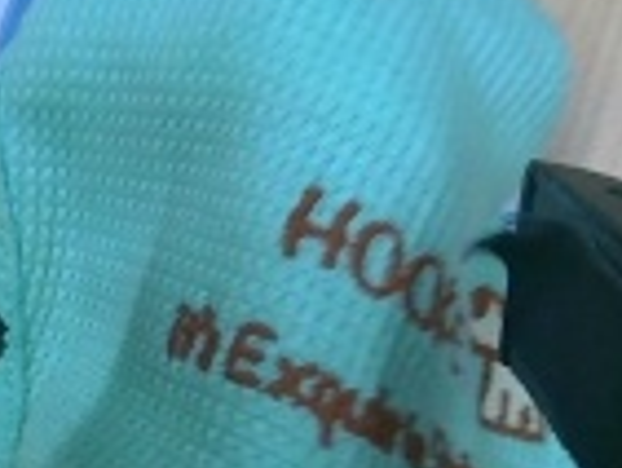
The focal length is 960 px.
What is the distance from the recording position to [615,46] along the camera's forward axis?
7.05 inches

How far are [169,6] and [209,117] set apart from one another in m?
0.020

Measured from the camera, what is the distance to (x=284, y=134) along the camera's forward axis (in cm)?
11.9

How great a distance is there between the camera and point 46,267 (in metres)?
0.131

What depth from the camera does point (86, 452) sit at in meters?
0.110

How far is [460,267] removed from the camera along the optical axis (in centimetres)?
11.6

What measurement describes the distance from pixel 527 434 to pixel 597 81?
66 mm

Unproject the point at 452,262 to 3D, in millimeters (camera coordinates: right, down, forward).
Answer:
(16, 3, 112)

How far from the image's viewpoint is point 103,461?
115 mm

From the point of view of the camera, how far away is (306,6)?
0.410 ft

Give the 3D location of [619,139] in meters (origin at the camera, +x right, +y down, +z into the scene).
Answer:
(0.052, -0.016, 0.174)

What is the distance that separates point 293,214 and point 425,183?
1.8 centimetres

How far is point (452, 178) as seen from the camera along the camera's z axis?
11.7 cm

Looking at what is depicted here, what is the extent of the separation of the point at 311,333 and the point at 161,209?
23 millimetres

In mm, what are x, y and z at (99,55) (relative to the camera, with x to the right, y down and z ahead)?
(-30, -26, 135)

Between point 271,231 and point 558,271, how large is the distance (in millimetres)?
33

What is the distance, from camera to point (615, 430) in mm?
92
